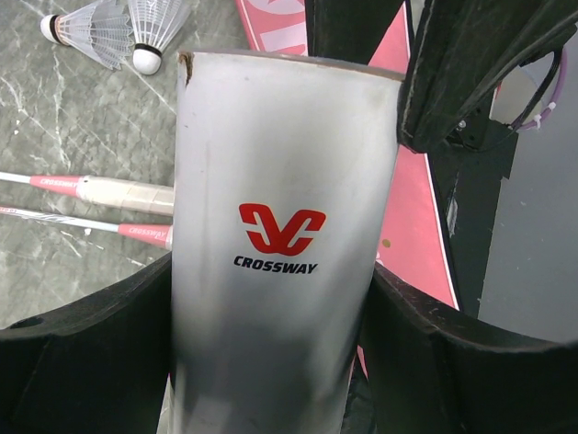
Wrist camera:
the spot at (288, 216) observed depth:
8.2 cm
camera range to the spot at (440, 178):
39.4 cm
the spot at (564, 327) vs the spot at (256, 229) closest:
The spot at (256, 229)
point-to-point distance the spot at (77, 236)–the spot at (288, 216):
30.1 cm
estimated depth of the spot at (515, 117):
44.0 cm
